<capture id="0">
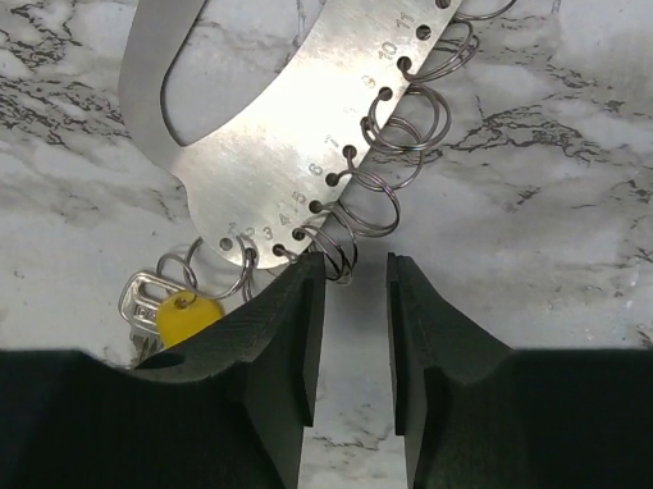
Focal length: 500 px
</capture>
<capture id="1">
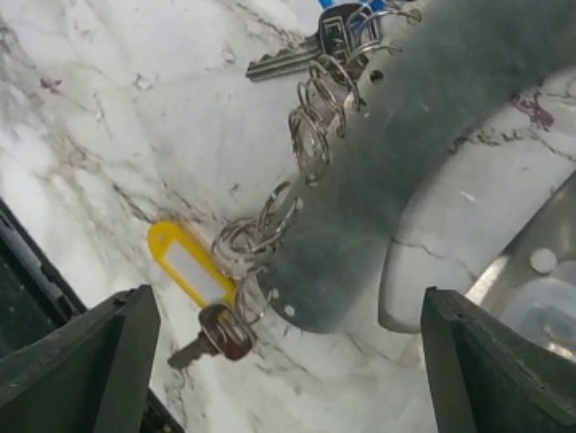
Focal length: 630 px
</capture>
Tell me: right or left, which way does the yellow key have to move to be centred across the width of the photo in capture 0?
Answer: right
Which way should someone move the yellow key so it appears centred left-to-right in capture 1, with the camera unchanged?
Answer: right
